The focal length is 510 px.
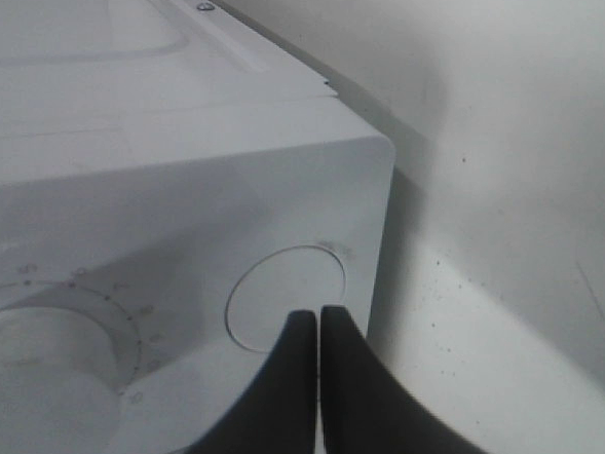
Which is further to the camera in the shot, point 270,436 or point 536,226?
point 536,226

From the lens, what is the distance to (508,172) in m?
0.121

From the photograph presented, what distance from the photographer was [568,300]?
0.111 metres

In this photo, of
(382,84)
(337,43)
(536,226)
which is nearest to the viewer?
(536,226)

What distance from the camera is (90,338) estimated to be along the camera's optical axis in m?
0.110

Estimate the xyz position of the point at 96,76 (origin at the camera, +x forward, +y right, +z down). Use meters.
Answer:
(0.148, -0.059, -0.043)

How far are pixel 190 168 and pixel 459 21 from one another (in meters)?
0.076

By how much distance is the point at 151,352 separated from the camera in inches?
5.01

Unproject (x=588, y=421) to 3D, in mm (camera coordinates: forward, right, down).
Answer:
(111, 61, 41)

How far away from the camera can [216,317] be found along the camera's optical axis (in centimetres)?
13.1

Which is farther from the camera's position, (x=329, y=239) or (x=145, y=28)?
(x=145, y=28)

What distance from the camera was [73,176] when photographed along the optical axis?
0.100 m

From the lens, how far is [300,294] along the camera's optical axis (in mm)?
141

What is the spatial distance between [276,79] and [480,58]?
0.062 meters

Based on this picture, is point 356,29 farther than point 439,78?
Yes

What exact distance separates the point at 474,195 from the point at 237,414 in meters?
0.086

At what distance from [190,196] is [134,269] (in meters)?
0.021

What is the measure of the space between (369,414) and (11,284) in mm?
75

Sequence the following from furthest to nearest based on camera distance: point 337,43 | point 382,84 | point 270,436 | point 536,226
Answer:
1. point 337,43
2. point 382,84
3. point 536,226
4. point 270,436

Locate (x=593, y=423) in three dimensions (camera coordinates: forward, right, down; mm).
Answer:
(110, 61, 41)

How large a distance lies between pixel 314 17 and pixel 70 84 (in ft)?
0.320

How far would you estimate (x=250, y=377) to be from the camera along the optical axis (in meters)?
0.148

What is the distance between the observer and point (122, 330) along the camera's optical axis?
12.0 centimetres
